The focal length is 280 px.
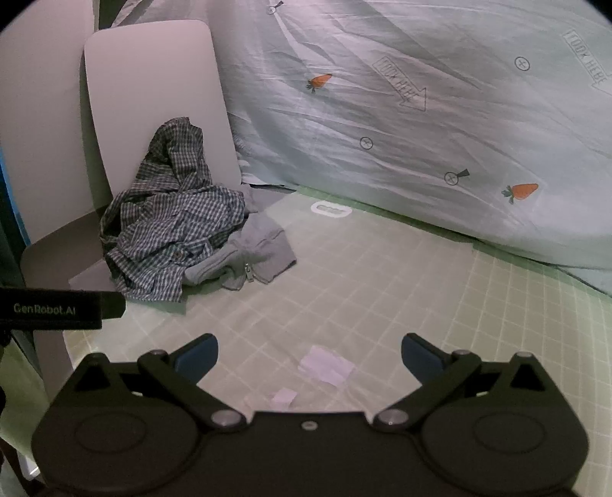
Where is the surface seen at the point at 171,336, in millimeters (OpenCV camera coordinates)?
(-194, 98, 350)

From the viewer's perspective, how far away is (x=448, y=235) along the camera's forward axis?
0.530 m

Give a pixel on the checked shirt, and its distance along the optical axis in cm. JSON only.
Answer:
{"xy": [168, 229], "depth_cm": 47.0}

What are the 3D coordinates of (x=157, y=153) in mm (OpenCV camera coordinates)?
(-365, -259, 565)

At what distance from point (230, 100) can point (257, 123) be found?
0.120 meters

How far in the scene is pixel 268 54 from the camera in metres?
0.550

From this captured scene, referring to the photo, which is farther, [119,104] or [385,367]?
[119,104]

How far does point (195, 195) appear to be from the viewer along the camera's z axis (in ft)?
1.789

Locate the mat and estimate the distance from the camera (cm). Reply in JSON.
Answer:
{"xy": [421, 287], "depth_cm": 41.9}

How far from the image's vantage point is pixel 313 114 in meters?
0.576

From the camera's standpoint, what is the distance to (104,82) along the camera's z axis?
1.388 ft

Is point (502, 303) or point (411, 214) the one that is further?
point (411, 214)

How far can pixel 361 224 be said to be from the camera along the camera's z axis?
576mm

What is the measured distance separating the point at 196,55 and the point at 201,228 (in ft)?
1.672

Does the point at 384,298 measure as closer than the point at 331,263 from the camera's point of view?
Yes

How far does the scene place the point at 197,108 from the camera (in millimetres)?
628

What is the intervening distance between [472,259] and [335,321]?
291 millimetres

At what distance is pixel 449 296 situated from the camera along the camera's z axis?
397mm

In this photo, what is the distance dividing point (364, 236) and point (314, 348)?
0.901ft
